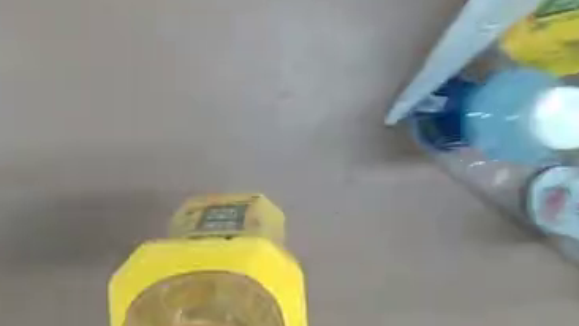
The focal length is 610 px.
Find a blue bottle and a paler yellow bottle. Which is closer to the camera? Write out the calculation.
Blue bottle: at (519, 117), depth ≈ 40.1 cm
Paler yellow bottle: at (206, 296), depth ≈ 16.9 cm
Depths: 16.9 < 40.1
Closer: paler yellow bottle
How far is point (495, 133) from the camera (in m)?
0.42
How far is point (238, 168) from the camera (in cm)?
59.9
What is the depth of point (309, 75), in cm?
59.5
